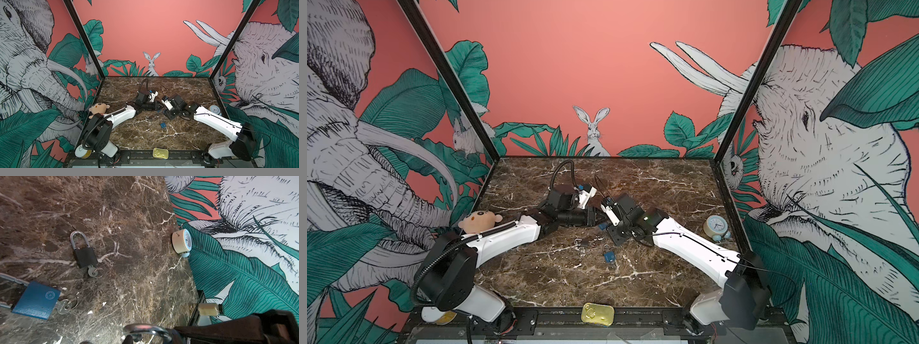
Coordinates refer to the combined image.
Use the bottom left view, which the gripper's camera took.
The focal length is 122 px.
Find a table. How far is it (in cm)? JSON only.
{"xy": [131, 213], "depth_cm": 32.9}
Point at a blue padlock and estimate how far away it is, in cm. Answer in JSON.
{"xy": [37, 299], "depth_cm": 14.9}
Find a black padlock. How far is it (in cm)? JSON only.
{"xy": [84, 257], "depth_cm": 20.6}
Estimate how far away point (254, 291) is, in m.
0.556
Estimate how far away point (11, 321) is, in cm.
14.0
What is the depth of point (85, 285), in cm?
21.0
